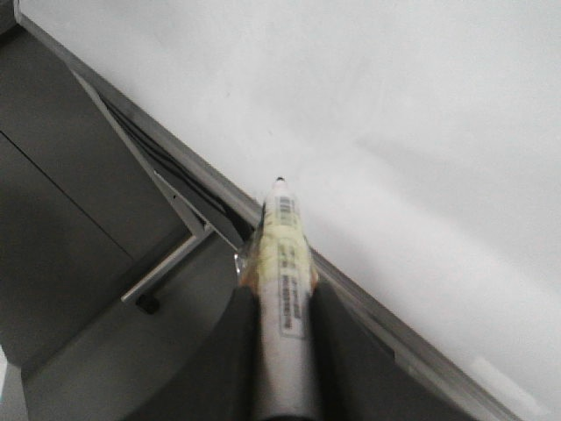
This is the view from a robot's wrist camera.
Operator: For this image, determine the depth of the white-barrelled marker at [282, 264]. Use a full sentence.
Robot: The white-barrelled marker at [282, 264] lies at roughly 11.4 cm from the camera.
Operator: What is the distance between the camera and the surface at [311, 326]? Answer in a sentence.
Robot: The distance between the camera and the surface at [311, 326] comes out to 9.7 cm.
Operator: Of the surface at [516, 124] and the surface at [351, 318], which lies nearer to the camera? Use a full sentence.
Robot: Comparing the surface at [516, 124] and the surface at [351, 318], the smaller distance from the camera belongs to the surface at [351, 318].
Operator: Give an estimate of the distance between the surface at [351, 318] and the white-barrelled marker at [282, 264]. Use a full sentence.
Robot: In the real scene, the surface at [351, 318] and the white-barrelled marker at [282, 264] are separated by 2.6 cm, point to point.
